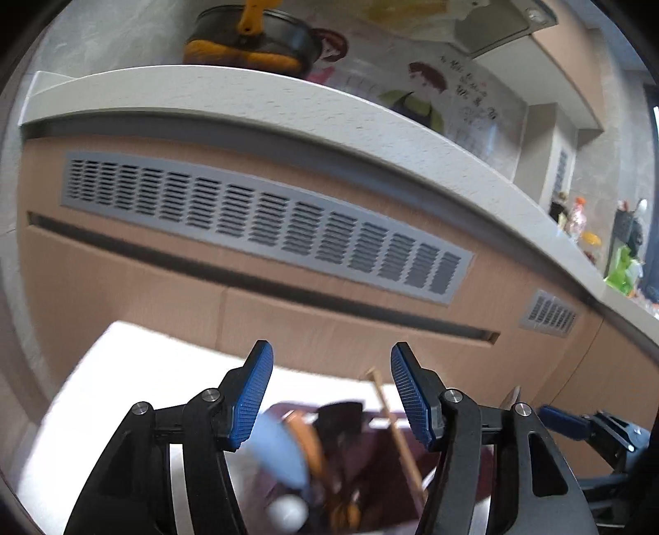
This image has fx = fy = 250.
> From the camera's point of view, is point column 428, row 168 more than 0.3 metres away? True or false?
false
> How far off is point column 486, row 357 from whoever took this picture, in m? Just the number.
0.386
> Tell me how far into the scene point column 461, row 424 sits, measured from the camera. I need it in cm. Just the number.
6.1
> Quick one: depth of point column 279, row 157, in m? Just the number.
0.232
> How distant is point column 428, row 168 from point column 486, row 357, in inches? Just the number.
14.0
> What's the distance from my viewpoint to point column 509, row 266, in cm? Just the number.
31.8
